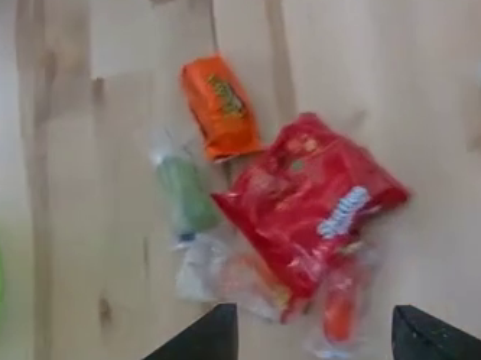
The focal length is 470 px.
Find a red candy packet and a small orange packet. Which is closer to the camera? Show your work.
Red candy packet: pixel (314, 188), depth ~ 24.0 cm
Small orange packet: pixel (217, 99), depth ~ 26.6 cm
Comparison: 24.0 < 26.6
Closer: red candy packet
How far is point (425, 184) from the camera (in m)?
0.250
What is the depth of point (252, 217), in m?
0.247
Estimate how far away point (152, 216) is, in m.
0.279
